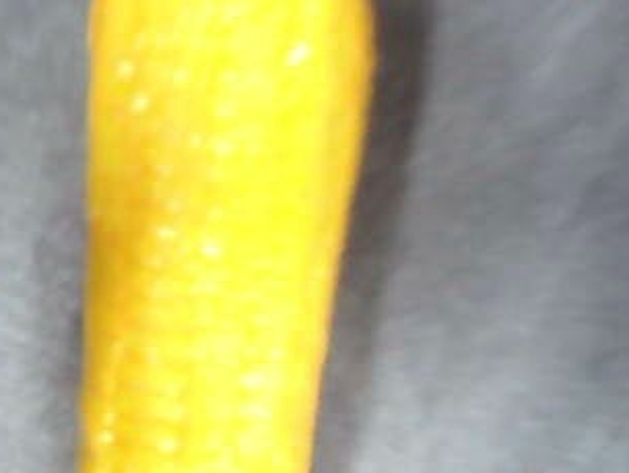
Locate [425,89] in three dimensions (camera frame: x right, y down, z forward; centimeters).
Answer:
(1.9, -2.5, 16.9)

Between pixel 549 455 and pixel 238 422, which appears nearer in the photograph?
pixel 238 422

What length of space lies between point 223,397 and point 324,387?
36 mm

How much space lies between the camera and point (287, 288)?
140 mm

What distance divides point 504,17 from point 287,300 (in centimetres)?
6.6

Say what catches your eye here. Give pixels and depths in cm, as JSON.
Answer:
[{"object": "grey worktop", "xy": [621, 166], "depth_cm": 16.9}, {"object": "corn", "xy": [211, 300], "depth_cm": 13.7}]

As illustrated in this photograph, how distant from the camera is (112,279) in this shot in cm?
14.2

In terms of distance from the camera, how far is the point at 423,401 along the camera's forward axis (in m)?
0.17

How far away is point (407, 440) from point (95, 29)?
9.0 cm

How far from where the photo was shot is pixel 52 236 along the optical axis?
6.66 inches

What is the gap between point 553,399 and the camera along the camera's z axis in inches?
6.70

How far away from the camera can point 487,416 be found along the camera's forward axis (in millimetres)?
170

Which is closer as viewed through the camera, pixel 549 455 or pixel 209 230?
pixel 209 230

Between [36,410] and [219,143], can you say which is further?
[36,410]

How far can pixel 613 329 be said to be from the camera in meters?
0.17

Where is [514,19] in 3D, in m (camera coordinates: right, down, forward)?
(0.034, -0.037, 0.169)

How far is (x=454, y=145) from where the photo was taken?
0.17 meters
